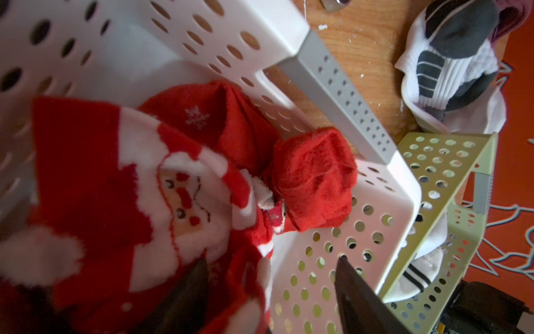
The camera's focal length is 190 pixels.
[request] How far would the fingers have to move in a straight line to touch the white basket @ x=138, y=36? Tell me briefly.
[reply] Straight-line range from the fingertips to the white basket @ x=138, y=36: 13.1 cm.
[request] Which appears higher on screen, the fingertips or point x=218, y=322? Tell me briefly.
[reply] The fingertips are higher in the photo.
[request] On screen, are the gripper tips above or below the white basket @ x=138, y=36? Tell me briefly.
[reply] In the picture, the gripper tips are below the white basket @ x=138, y=36.
